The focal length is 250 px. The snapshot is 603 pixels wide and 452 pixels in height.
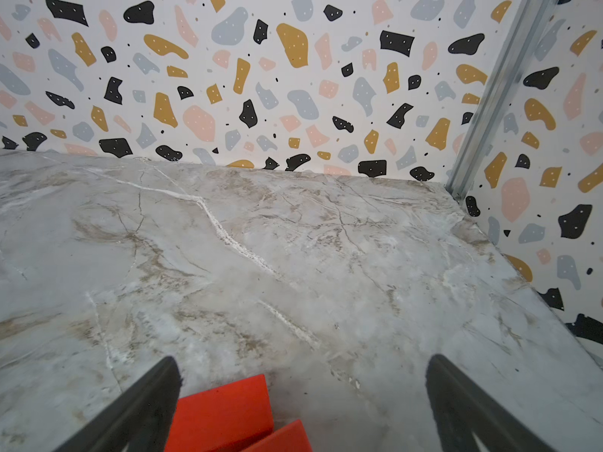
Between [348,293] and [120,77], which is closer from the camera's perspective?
[348,293]

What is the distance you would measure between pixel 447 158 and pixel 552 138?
160 millimetres

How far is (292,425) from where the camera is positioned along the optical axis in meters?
0.149

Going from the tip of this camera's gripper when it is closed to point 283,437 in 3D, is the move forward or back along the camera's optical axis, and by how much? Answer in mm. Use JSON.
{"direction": "forward", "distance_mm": 50}

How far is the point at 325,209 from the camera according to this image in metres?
0.377

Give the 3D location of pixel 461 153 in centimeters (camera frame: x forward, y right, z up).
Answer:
(47.5, 30.3, 12.8)

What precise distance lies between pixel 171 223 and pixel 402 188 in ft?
1.214

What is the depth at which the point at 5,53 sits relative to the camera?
0.414 meters

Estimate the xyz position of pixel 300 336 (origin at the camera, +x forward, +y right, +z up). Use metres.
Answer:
(0.219, 0.000, -0.090)

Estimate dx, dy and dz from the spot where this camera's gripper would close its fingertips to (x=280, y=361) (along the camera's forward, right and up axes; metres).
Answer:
(0.107, -0.017, -0.051)

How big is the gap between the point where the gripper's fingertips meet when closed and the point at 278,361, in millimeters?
120

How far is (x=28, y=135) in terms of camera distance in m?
0.484

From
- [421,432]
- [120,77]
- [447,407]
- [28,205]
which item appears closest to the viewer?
[447,407]

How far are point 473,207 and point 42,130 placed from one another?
32.41 inches

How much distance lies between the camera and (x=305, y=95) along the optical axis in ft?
1.438

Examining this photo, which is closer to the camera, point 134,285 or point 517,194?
point 134,285

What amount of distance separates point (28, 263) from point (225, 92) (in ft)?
1.123

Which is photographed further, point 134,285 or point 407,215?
point 407,215

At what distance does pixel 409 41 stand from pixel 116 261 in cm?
49.2

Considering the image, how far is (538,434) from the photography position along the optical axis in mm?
175

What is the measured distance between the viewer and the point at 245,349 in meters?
0.208

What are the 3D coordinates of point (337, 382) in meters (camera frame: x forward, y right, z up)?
(0.193, 0.027, -0.111)

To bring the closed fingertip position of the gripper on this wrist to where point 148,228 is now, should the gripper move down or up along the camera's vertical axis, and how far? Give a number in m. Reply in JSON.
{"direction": "up", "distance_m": 0.046}

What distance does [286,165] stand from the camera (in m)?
0.505

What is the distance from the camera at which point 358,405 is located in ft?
0.596

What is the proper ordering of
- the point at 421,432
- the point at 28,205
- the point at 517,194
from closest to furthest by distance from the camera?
the point at 421,432, the point at 28,205, the point at 517,194

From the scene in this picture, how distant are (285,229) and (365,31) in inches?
12.43
